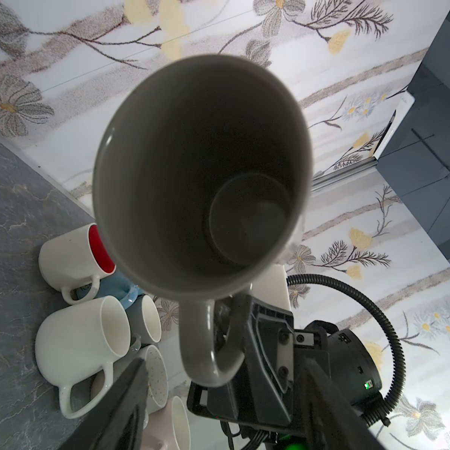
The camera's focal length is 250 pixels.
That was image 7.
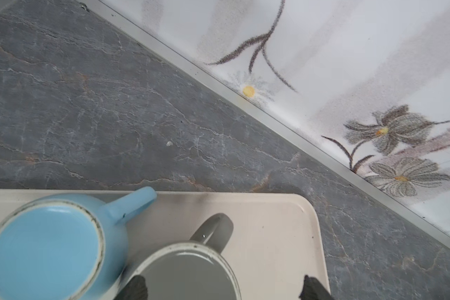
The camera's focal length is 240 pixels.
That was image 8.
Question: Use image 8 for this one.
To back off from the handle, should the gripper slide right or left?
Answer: right

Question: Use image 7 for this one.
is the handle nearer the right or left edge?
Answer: left

